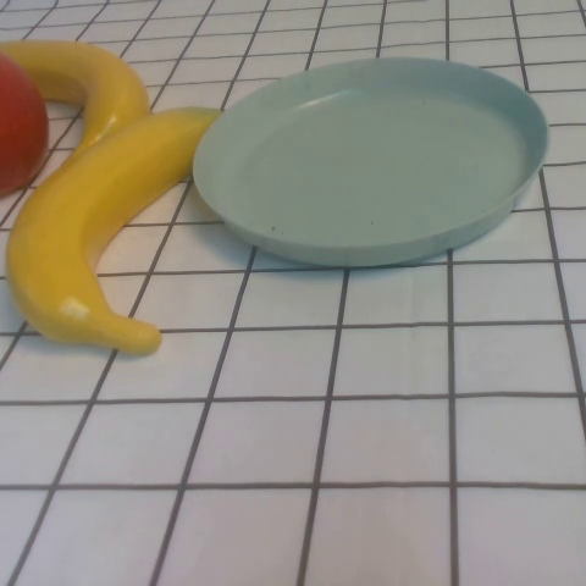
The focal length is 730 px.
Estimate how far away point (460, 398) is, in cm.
28.5
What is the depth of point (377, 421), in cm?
27.9
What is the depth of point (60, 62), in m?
0.47
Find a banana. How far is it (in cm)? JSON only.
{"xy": [71, 216], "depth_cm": 33.3}
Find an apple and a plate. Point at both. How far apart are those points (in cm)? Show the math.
Apple: at (22, 106), depth ≈ 39.6 cm
Plate: at (372, 161), depth ≈ 40.5 cm
Gap across the image ≈ 18.9 cm
Depth gap = 40.5 − 39.6 = 0.9 cm
Straight-line distance = √(gap across the image² + depth gap²) = √(18.9² + 0.9²) = 18.9 cm
